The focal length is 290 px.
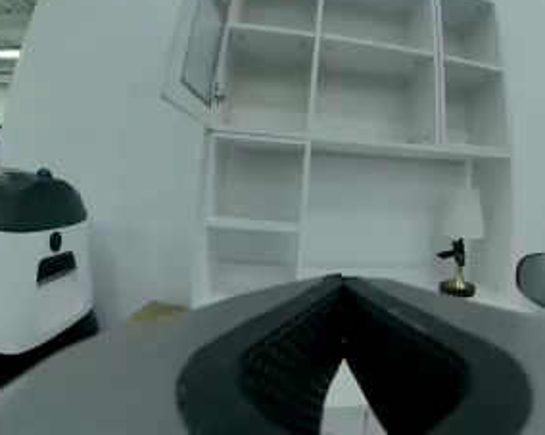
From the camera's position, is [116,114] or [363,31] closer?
[363,31]

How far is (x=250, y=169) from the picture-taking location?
3.475 ft

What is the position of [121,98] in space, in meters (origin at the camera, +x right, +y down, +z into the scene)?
(-0.634, -0.444, 1.094)

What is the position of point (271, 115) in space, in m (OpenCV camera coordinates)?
(-0.013, -0.370, 1.034)

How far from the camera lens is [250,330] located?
84 millimetres

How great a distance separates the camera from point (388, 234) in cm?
107.3

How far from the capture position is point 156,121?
109.1 cm

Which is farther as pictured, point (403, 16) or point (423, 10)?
point (403, 16)

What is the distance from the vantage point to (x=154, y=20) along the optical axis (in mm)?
1040

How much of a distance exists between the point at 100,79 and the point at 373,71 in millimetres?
1140

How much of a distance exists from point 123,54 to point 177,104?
32.24 inches

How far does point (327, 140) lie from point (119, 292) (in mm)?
1004

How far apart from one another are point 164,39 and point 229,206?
737 mm

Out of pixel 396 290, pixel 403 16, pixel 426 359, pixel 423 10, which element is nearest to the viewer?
pixel 426 359

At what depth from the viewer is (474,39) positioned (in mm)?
844

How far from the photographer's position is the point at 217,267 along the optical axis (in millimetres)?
1058

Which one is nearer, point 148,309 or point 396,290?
point 396,290

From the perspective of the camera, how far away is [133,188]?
3.706ft

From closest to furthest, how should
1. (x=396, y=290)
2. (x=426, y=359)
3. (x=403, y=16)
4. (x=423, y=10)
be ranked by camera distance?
(x=426, y=359) < (x=396, y=290) < (x=423, y=10) < (x=403, y=16)

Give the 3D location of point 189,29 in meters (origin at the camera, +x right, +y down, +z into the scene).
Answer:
(-0.191, -0.371, 0.518)

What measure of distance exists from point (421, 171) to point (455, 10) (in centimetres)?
70.8

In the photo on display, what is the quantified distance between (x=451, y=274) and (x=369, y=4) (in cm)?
119.1

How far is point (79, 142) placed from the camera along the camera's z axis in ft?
3.717
